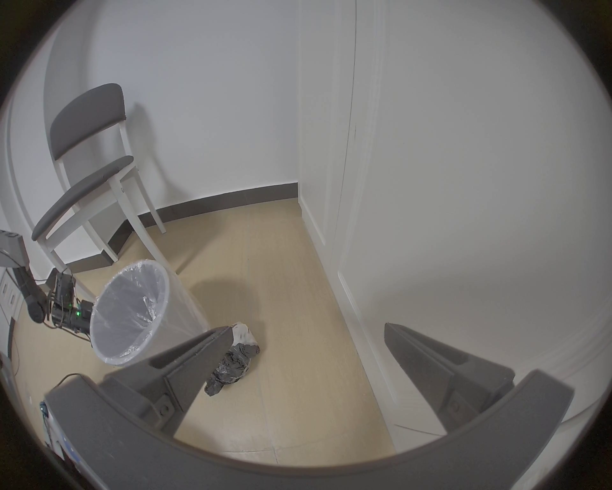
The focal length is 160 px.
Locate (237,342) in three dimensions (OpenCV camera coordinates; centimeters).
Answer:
(-15.6, 22.0, 32.9)

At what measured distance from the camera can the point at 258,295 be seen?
50.6 centimetres

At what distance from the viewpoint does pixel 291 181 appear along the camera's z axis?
2.846 feet

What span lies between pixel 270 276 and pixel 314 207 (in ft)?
0.900

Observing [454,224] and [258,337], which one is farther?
[258,337]

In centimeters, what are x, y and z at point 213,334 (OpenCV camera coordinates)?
(-4.9, 4.7, 7.4)

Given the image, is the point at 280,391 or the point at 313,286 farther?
the point at 313,286

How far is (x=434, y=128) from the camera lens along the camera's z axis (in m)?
0.096

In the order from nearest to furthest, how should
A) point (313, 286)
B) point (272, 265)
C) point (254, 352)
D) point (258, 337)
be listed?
point (254, 352) < point (258, 337) < point (313, 286) < point (272, 265)

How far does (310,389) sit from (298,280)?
32.5 centimetres

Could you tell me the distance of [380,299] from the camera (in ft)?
0.755

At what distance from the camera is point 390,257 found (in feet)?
0.644

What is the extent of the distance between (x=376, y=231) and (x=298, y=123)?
0.498 m

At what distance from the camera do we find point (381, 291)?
0.227 m

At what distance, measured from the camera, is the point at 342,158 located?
0.265 m

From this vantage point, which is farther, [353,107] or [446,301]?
[353,107]

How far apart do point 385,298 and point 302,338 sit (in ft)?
0.959

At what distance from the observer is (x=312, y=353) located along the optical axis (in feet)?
1.268

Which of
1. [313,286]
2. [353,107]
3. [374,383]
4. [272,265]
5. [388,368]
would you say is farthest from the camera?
[272,265]

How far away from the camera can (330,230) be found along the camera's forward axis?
0.397 m

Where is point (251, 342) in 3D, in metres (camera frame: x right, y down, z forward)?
(-0.130, 0.229, 0.349)

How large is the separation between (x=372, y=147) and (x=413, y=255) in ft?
0.457

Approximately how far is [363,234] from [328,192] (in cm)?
15.3
